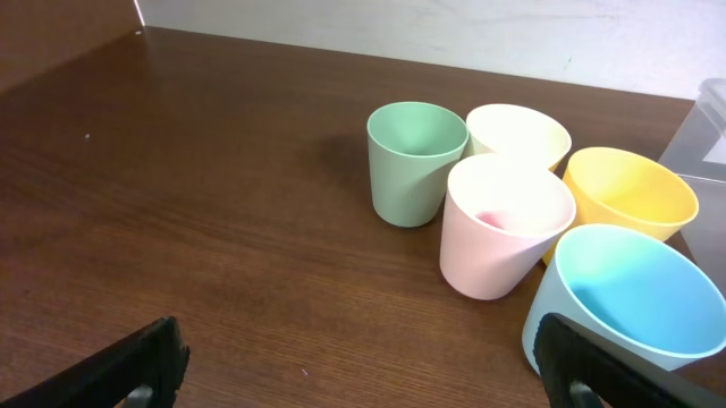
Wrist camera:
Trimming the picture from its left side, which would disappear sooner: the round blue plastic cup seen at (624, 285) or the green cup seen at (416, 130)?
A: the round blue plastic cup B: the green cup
B
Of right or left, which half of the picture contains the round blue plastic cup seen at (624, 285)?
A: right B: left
A
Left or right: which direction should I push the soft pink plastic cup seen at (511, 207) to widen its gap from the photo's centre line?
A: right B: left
A
